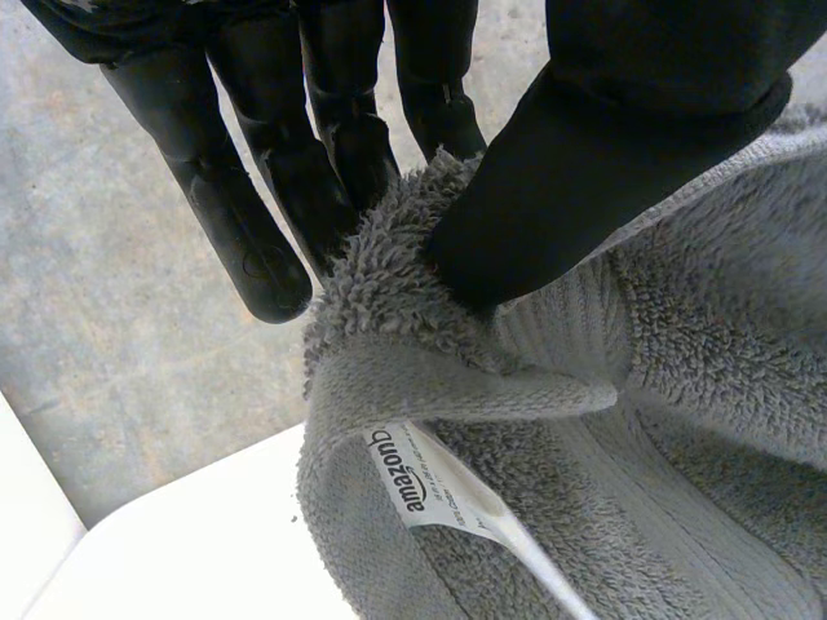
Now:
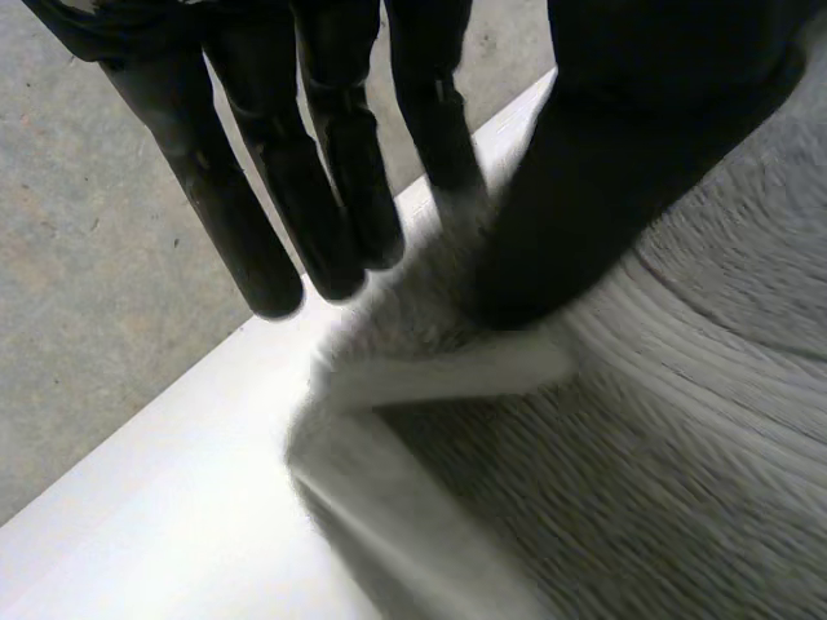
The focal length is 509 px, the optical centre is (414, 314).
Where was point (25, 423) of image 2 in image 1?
[202, 415]
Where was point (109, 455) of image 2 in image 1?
[248, 460]
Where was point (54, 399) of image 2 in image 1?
[226, 405]
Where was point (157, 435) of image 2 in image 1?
[287, 459]
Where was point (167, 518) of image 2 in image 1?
[282, 529]
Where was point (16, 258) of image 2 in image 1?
[238, 298]
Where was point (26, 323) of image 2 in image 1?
[228, 345]
